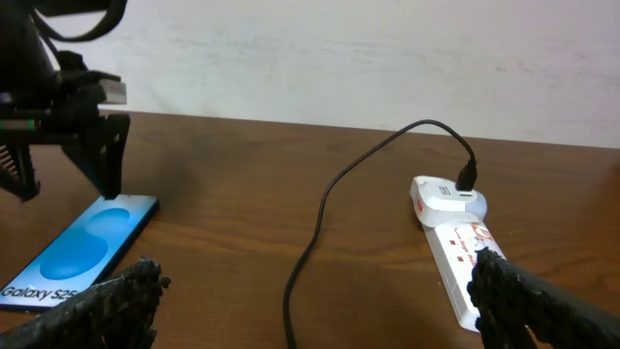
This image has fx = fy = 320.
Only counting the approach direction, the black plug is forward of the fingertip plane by 22.6 centimetres.
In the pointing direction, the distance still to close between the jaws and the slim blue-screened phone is 16.0 centimetres.
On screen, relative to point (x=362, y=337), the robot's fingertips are higher.
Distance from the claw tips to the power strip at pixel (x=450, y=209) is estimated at 27.0 centimetres.
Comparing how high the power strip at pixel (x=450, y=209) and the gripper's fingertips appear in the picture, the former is higher.
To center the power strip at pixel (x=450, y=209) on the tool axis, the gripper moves 14.6 centimetres to the right and 9.6 centimetres down.
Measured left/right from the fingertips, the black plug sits 16.7 centimetres to the right.
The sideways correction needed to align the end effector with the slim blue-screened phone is 21.6 centimetres to the left.
